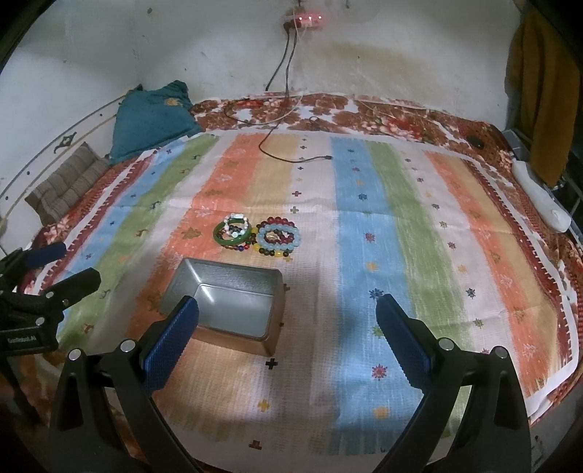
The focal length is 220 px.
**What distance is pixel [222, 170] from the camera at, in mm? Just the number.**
565

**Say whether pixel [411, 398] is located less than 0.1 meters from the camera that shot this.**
no

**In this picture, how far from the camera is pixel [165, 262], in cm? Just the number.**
35.5

